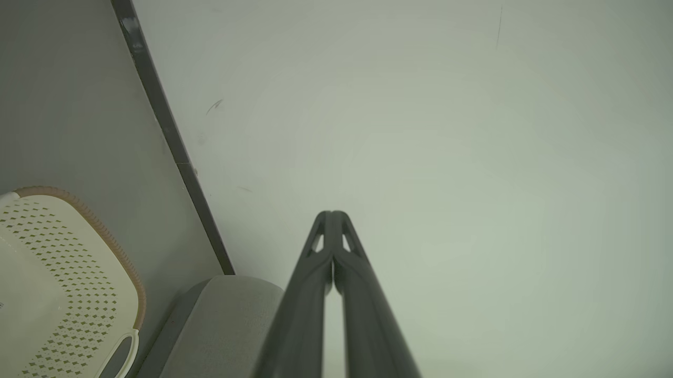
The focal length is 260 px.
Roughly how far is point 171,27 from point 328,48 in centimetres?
39.2

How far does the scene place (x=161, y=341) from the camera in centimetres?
59.2

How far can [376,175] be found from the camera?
67.6 cm

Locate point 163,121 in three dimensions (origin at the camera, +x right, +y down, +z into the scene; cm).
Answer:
(-45.7, -21.6, 64.9)

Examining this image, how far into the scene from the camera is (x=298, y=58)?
541 millimetres

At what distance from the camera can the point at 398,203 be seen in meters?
0.699

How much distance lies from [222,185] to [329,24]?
53.4cm

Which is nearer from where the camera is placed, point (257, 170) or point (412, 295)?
point (257, 170)

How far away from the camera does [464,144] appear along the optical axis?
58.9 centimetres

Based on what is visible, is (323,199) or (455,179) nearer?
(455,179)

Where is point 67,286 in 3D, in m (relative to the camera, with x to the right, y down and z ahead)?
(-0.405, 0.125, 0.354)

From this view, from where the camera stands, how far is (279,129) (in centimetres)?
64.2

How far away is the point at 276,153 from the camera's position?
67.8 centimetres

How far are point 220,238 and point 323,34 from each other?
705 millimetres

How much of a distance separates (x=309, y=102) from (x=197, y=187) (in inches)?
17.74

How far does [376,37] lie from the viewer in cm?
50.3

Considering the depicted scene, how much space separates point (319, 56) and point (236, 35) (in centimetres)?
21.2

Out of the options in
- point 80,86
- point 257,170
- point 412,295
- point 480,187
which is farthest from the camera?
point 412,295

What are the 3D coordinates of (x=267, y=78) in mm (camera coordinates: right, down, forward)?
(-165, -294, 590)

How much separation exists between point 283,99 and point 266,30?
14.4 centimetres

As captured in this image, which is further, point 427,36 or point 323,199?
point 323,199

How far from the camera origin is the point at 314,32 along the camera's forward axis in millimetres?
518

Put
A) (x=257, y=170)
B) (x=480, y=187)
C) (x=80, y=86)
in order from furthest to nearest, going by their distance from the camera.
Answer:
(x=257, y=170) > (x=480, y=187) > (x=80, y=86)
